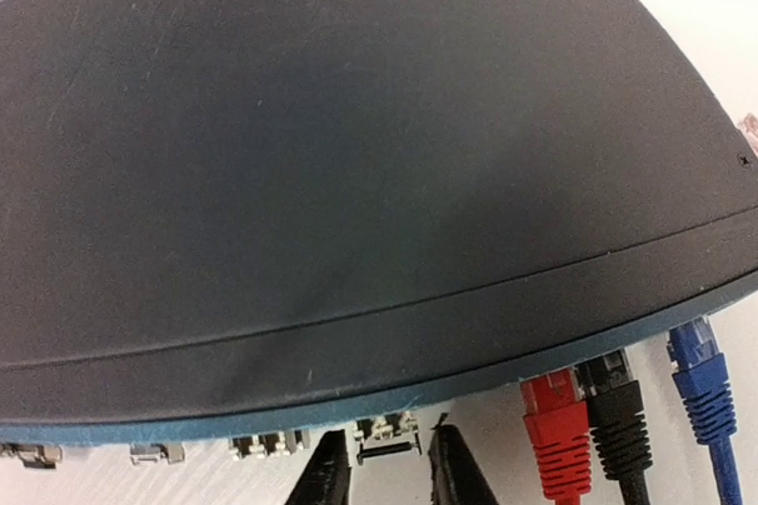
How would you describe where the red plug near 557,421 is, relative to the fingers, on all three gripper axes?
Answer: Right 3.7 cm, up 1.3 cm, back 0.5 cm
